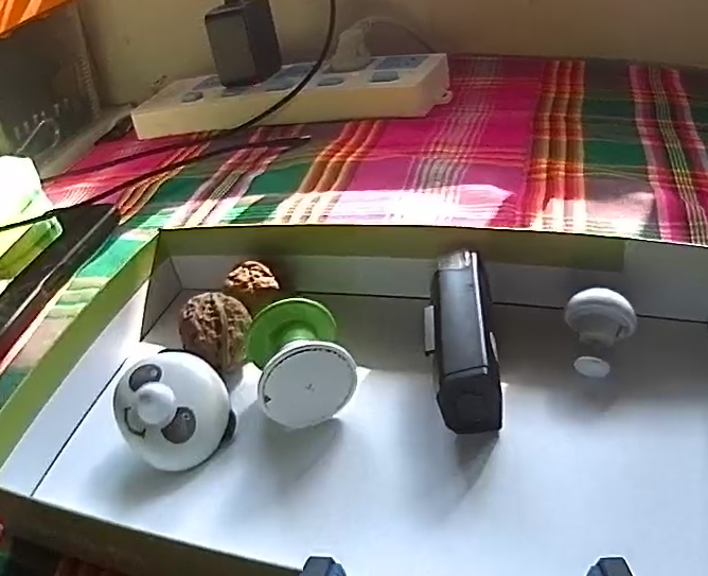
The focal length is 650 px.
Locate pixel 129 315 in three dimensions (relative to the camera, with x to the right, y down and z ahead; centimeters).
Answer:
(-10.0, 0.9, 27.8)

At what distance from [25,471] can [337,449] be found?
120 millimetres

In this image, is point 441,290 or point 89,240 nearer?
point 441,290

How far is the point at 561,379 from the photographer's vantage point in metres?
0.216

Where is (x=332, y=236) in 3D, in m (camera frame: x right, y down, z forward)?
(-0.009, -0.021, 0.265)

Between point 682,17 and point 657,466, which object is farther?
point 682,17

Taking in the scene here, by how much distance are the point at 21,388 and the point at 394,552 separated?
148 millimetres

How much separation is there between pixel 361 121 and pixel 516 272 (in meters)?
0.239

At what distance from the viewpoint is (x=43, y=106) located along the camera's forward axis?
570 mm

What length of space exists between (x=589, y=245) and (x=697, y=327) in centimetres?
5.3

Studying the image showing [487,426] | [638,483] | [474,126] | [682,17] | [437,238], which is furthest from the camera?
[682,17]

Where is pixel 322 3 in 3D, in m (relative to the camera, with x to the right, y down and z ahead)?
(-0.035, -0.257, 0.551)

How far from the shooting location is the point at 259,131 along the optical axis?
1.577 ft

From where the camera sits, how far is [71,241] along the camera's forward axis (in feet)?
1.217

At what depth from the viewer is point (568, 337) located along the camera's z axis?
0.759 feet

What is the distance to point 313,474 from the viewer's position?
0.205m

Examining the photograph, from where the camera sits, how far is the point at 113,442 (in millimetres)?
235

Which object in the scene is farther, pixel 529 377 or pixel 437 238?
pixel 437 238

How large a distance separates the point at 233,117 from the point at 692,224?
343 millimetres

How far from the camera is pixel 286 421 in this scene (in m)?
0.218

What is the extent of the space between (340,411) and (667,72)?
410mm

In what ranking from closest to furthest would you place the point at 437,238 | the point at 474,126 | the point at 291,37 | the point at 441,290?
the point at 441,290, the point at 437,238, the point at 474,126, the point at 291,37

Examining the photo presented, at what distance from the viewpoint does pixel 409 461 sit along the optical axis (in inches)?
7.93
